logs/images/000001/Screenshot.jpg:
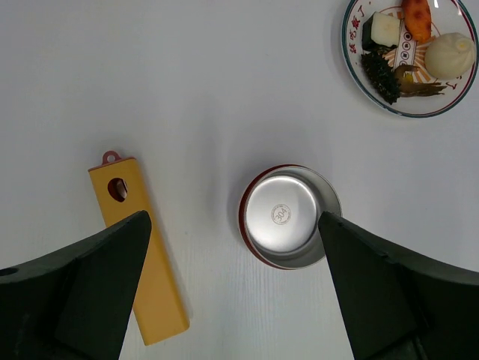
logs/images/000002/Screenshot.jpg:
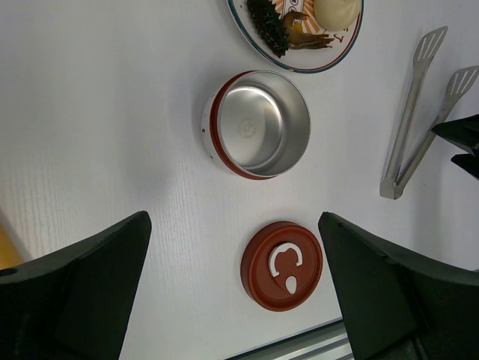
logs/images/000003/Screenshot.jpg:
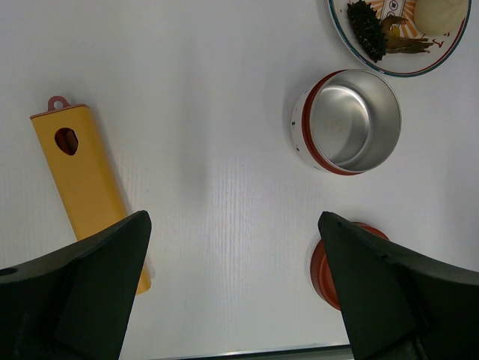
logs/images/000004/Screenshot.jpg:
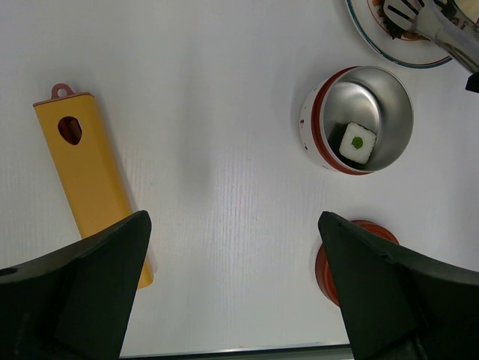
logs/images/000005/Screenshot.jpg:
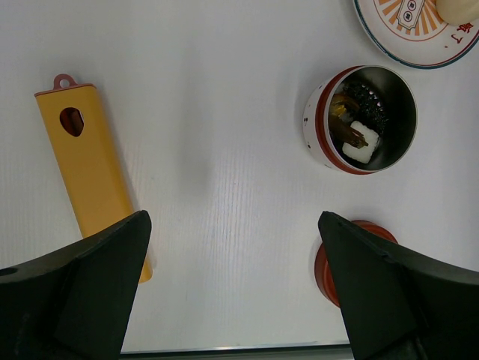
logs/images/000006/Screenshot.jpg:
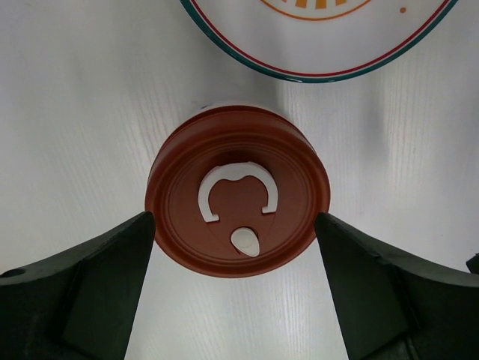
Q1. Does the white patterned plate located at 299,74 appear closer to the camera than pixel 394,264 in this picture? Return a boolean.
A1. False

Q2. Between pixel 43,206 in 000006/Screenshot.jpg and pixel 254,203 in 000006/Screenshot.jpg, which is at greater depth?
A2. pixel 43,206 in 000006/Screenshot.jpg

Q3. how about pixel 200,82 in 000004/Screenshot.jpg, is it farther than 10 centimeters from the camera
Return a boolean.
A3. True

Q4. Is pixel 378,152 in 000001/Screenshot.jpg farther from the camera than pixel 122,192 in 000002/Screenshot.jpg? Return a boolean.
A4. True

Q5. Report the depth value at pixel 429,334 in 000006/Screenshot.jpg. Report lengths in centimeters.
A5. 6.5

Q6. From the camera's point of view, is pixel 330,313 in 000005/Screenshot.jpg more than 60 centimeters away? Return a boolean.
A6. False

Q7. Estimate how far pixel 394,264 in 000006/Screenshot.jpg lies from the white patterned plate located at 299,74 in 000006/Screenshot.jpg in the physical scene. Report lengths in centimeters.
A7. 14.5

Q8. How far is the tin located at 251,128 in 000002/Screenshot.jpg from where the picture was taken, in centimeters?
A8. 35.0

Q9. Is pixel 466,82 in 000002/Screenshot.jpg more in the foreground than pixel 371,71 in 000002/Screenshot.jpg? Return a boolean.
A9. False

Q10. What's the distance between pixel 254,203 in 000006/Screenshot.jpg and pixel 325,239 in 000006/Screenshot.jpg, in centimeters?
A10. 5.1

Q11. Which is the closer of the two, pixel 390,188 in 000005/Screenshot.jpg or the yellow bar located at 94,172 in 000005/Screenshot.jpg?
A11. yellow bar located at 94,172 in 000005/Screenshot.jpg

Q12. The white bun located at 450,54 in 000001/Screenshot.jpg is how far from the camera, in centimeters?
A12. 36.9

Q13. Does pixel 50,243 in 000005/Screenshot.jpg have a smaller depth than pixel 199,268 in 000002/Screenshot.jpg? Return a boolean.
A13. True

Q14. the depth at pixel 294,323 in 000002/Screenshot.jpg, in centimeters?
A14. 40.4

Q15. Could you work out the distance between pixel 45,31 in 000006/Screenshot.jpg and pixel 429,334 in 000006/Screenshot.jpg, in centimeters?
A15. 25.4

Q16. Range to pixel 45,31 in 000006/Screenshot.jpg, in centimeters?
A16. 19.3

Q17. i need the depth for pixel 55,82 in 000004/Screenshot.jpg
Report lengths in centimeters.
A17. 28.5

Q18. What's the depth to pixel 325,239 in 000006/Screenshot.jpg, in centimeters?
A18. 13.7

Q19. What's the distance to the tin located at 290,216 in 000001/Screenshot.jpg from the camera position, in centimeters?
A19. 36.5

